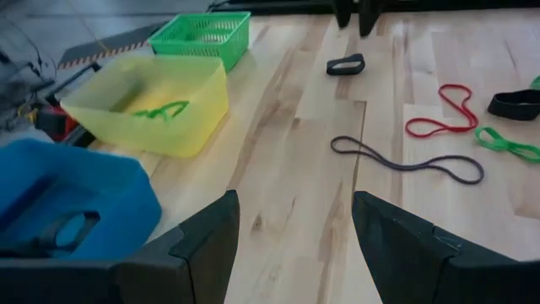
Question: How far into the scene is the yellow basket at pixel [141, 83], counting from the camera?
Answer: ~16.9 inches

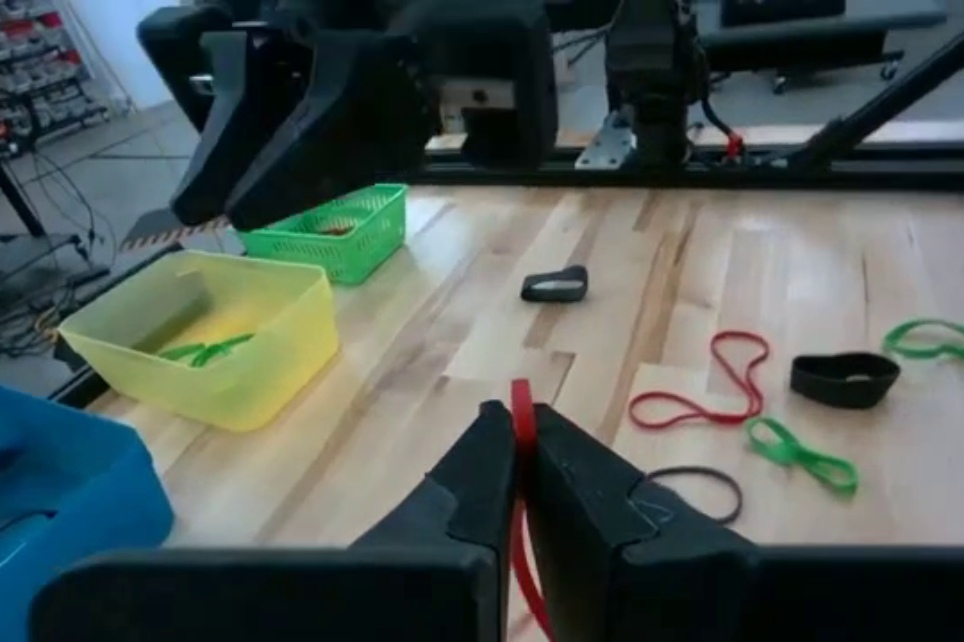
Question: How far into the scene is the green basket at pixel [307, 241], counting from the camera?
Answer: ~20.6 inches

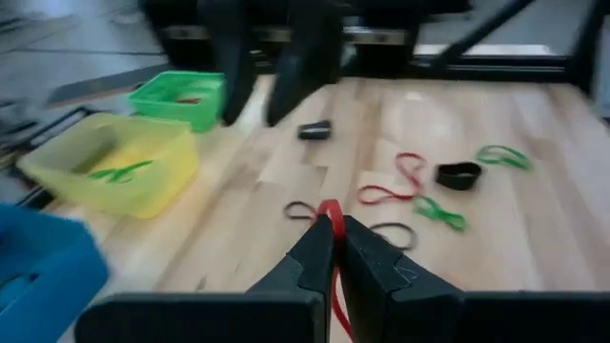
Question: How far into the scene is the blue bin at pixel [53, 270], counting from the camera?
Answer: ~10.1 inches

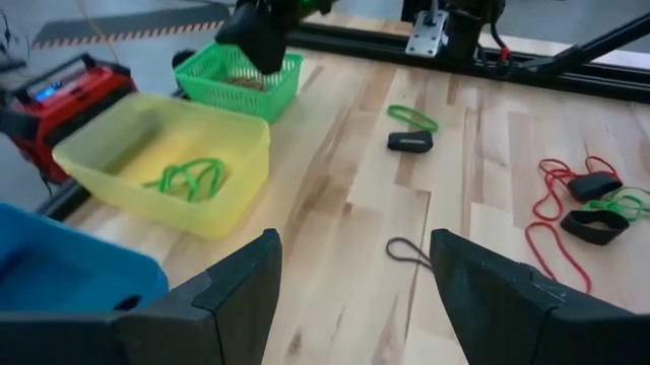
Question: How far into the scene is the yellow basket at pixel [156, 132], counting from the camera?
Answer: ~16.4 inches

